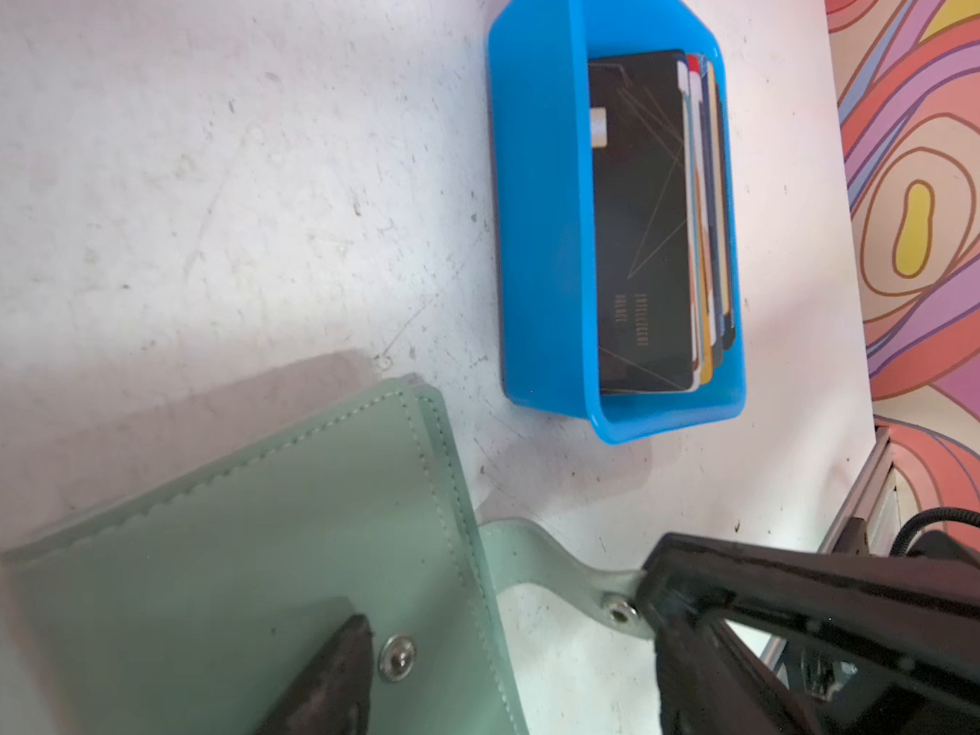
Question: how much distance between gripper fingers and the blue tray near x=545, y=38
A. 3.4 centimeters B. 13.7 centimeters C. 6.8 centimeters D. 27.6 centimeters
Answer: B

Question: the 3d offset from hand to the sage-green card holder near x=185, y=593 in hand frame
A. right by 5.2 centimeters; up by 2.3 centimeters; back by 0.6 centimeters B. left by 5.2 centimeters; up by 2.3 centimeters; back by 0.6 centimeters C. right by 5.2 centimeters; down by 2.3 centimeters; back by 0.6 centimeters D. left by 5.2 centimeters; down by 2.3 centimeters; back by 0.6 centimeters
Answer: B

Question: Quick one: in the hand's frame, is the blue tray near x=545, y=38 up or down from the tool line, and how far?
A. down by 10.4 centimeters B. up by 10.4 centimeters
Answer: B

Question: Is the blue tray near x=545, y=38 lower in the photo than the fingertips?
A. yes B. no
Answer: B

